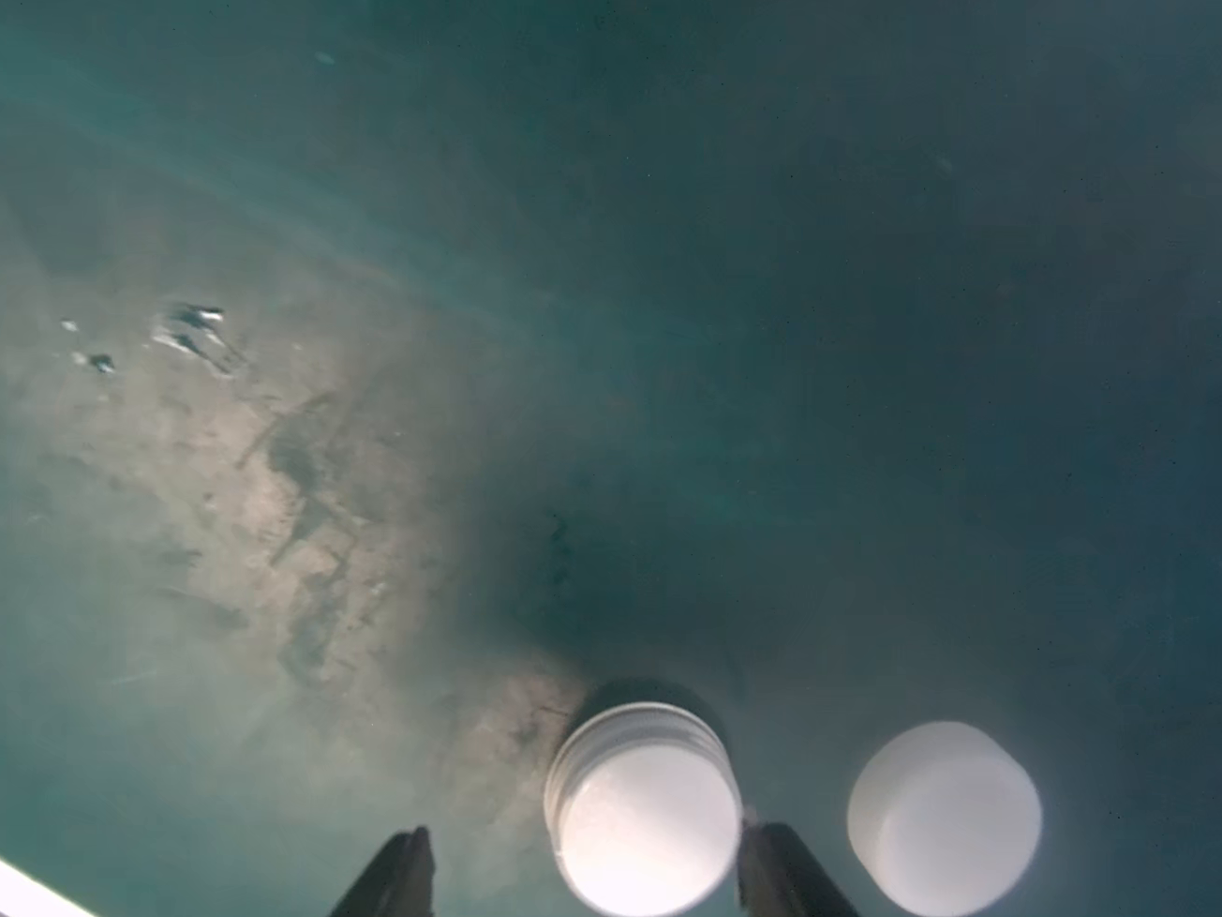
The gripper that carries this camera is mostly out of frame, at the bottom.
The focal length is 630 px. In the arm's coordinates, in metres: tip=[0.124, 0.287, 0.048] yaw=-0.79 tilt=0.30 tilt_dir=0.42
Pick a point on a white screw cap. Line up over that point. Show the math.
White screw cap: pixel (648, 812)
Going straight down, the gripper lands at: (563, 750)
Offset right in the image ~ 0.016 m
Offset up in the image ~ -0.008 m
Image right, in the arm's axes = (cos(yaw), sin(yaw)) = (cos(-0.79), sin(-0.79)) = (0.704, -0.710)
Image up, in the arm's axes = (-sin(yaw), cos(yaw)) = (0.710, 0.704)
Move = offset right * image right + offset up * image up = 0.016 * (0.704, -0.710) + (-0.008) * (0.710, 0.704) = (0.006, -0.017) m
New position = tip + move = (0.124, 0.287) + (0.006, -0.017) = (0.130, 0.270) m
Length of the move = sqrt(0.006**2 + (-0.017)**2) = 0.018 m
Lined up already (within 0.02 m)? 0.018 < 0.02, so yes
